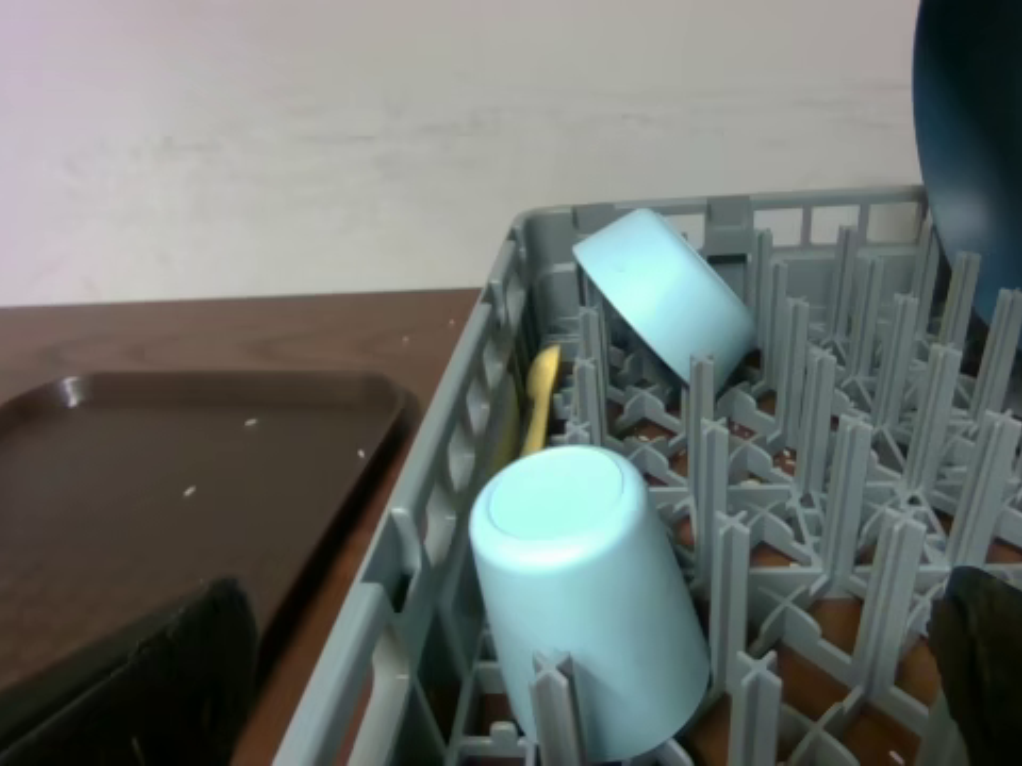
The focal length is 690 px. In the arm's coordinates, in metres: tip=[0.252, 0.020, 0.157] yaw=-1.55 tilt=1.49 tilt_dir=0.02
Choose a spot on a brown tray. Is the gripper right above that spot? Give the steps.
Brown tray: at (135, 486)
Where the gripper would land: below the image
Offset right in the image ≈ -0.283 m
Offset up in the image ≈ 0.259 m
Image right, in the arm's axes = (cos(yaw), sin(yaw)) = (cos(-1.55), sin(-1.55)) = (0.021, -1.000)
Image up, in the arm's axes = (-sin(yaw), cos(yaw)) = (1.000, 0.021)
Move = offset right × image right + offset up × image up = -0.283 × (0.021, -1.000) + 0.259 × (1.000, 0.021) = (0.253, 0.288) m
New position = tip + move = (0.252, 0.020) + (0.253, 0.288) = (0.505, 0.308) m
Length of the move = √(0.253² + 0.288²) = 0.383 m
Lined up (within 0.02 m)? 0.383 ≥ 0.02, so no
